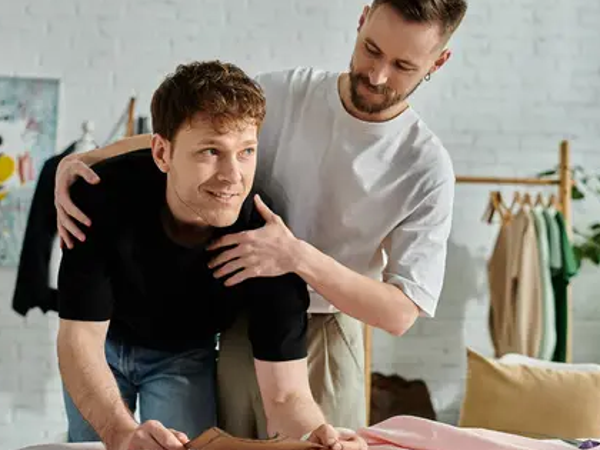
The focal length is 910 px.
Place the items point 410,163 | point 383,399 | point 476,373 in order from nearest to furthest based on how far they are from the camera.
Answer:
point 410,163, point 476,373, point 383,399

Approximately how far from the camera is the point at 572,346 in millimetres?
4777

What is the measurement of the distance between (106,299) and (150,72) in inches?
114

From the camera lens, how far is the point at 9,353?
14.9 ft

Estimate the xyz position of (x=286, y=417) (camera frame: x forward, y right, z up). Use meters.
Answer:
(1.86, -0.03, -0.39)

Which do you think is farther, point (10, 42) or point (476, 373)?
point (10, 42)

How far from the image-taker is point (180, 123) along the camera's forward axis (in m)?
1.80

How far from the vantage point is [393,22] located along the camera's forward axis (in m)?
1.96

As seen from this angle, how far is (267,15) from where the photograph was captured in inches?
182

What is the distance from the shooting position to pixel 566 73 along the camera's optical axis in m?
4.77

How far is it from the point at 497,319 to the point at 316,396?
7.04 feet

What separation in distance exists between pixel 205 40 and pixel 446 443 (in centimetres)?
328

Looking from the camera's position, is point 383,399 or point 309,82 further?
point 383,399

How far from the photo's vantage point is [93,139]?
4508 mm

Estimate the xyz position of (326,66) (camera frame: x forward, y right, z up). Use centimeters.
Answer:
(468, 14, 81)

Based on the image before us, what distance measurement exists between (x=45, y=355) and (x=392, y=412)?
1.74m

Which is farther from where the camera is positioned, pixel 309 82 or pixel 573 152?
pixel 573 152

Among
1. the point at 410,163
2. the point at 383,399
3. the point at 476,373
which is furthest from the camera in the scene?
the point at 383,399

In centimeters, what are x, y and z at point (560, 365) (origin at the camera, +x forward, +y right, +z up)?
(374, 106, -57)

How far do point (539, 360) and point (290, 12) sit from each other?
2.10 metres

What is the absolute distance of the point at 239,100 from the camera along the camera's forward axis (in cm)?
179

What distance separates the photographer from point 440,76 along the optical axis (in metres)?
4.71

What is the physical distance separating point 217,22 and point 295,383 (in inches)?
120
